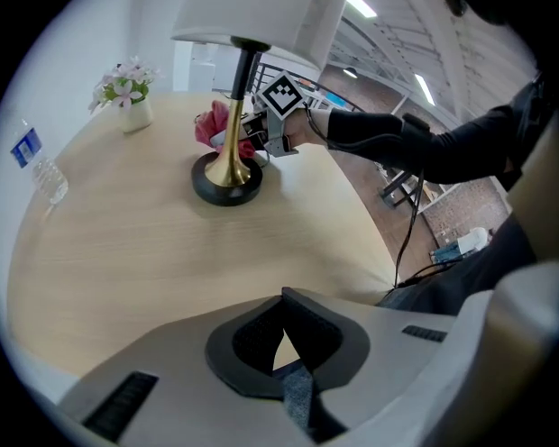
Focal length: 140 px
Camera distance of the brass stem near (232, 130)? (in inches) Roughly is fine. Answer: 6 inches
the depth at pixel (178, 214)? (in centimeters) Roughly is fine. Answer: 19 centimeters
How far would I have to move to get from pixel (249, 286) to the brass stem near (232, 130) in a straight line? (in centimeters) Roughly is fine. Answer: 22 centimeters
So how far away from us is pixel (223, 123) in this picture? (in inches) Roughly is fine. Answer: 8 inches
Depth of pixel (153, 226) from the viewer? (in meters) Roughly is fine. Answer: 0.16 meters
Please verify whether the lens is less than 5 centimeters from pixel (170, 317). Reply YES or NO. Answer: NO
